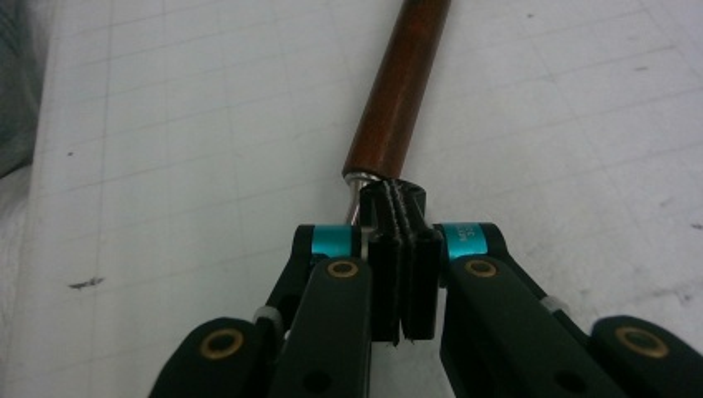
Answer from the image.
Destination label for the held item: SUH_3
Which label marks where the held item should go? SUH_3
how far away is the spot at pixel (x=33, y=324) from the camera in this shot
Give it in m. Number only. 0.109
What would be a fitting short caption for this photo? Robot gripper with a brown-handled tool
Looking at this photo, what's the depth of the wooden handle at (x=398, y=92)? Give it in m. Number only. 0.098
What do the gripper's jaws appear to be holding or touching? A metal-necked tool with a brown handle
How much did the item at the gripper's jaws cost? Can't tell from the photo
